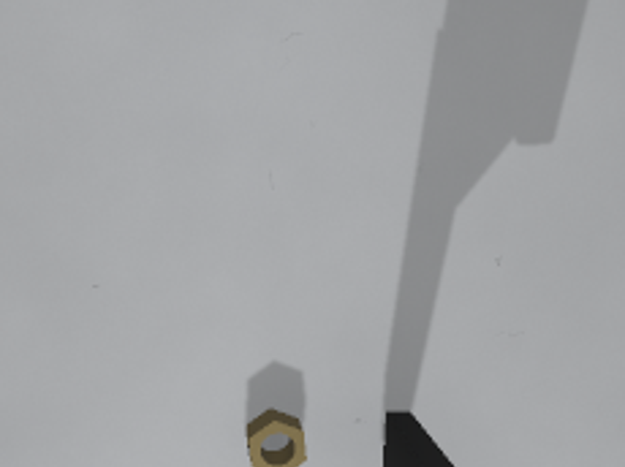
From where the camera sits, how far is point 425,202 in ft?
0.55

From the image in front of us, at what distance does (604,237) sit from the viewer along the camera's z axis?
17.9 centimetres

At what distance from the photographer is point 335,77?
15.8 cm

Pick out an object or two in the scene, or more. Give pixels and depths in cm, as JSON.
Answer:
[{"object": "nut", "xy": [283, 454], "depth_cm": 17.1}]

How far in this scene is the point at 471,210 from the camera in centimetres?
17.1

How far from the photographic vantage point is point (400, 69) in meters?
0.16

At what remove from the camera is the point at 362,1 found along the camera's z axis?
15.6 cm

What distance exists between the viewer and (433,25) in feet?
0.53
